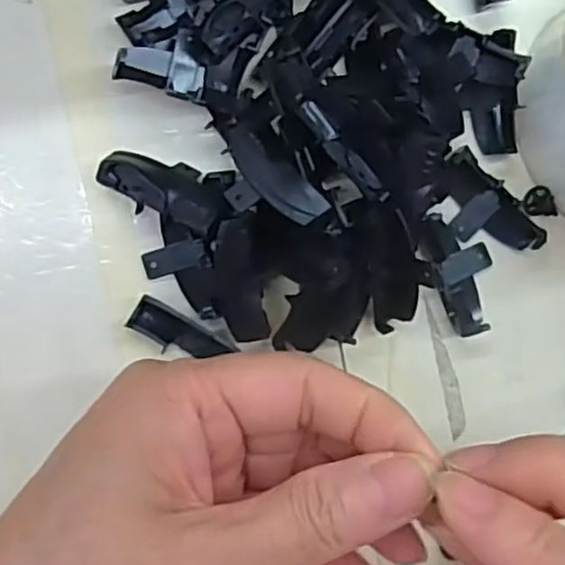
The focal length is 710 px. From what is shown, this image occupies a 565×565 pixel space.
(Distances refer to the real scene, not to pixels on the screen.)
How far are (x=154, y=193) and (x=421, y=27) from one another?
98 millimetres

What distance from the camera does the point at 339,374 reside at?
0.187 metres

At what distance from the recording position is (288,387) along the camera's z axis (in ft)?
0.599

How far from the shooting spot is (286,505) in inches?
6.65

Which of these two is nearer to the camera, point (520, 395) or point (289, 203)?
point (289, 203)

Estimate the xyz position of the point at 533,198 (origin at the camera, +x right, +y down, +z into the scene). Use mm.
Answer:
(87, -29, 246)

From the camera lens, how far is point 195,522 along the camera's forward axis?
0.162 metres

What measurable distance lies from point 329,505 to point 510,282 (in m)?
0.117

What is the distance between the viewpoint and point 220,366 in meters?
0.178

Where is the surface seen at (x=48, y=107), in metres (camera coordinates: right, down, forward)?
(-0.076, -0.057, 0.227)

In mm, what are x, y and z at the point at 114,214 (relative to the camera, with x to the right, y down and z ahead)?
(-55, -23, 232)

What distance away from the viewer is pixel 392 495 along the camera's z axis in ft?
0.567

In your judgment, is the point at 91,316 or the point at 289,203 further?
the point at 91,316

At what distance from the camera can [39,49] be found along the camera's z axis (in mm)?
225

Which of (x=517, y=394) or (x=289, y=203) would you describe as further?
(x=517, y=394)

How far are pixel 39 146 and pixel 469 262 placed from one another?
5.86 inches

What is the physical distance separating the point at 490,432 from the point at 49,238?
16.2 cm

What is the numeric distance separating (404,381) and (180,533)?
0.112 m

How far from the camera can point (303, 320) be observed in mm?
230

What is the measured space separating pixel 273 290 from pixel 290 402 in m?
0.060

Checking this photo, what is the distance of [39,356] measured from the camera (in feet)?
0.764
